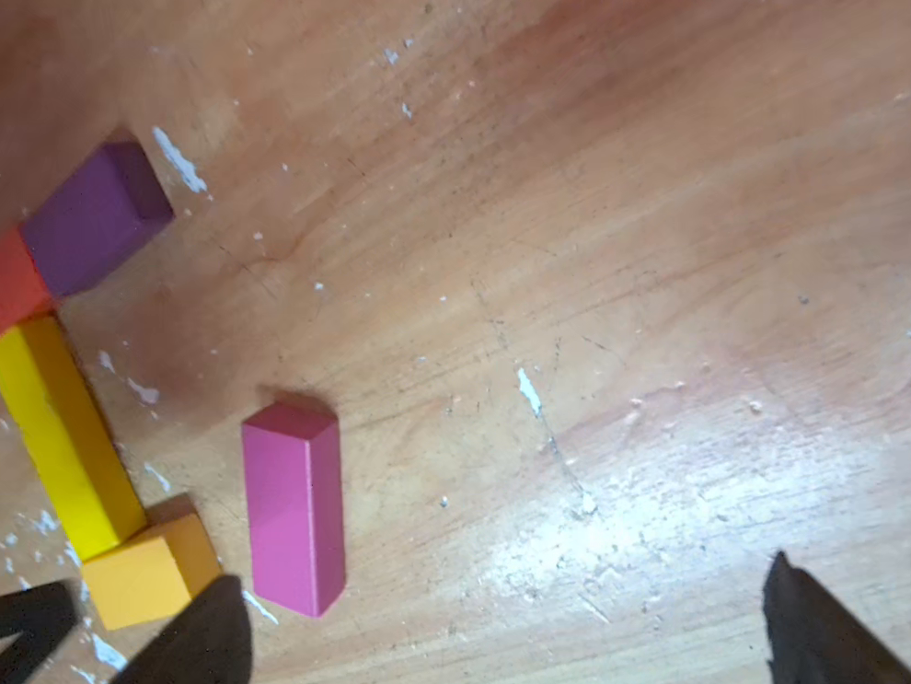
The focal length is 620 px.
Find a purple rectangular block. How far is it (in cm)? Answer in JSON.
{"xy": [107, 211], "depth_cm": 21.0}
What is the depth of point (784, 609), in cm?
9.1
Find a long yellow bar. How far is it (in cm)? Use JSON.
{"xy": [33, 365], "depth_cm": 24.5}
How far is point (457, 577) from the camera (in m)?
0.197
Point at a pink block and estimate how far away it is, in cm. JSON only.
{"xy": [291, 453], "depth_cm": 19.7}
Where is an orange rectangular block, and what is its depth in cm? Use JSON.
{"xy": [3, 295], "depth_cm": 24.3}
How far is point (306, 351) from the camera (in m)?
0.205
